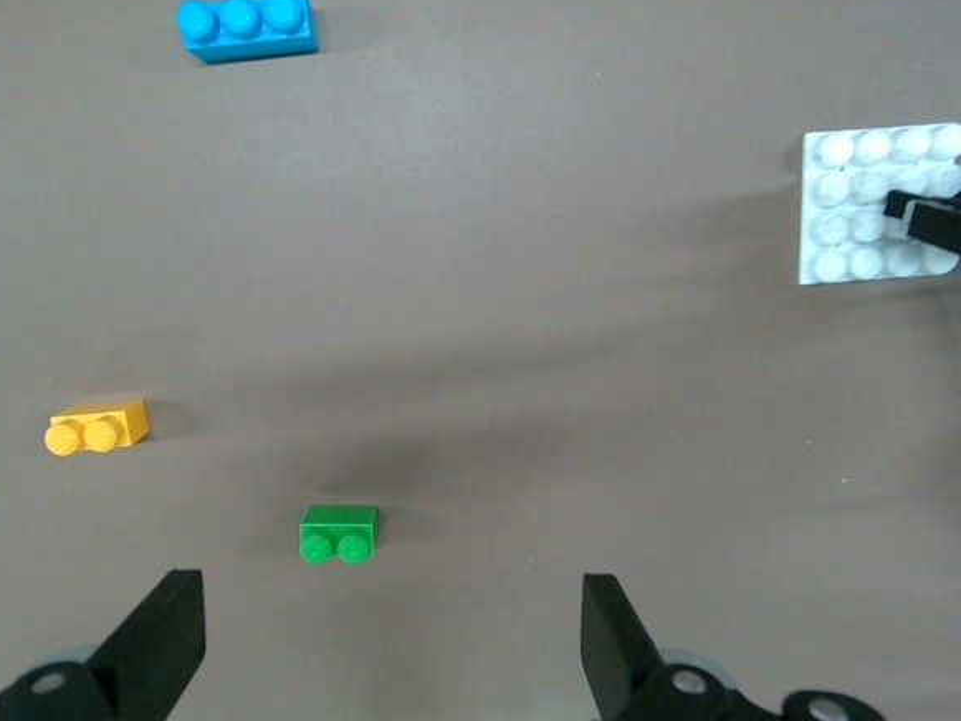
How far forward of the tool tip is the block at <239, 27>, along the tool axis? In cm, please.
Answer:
roughly 31.8 cm
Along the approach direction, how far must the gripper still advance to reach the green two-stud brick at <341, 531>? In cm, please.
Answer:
roughly 37.2 cm
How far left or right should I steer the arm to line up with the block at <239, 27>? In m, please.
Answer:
left by 0.133 m
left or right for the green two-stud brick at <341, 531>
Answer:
left
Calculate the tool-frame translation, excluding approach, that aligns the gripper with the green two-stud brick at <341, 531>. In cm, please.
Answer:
left by 7.2 cm and down by 13.0 cm
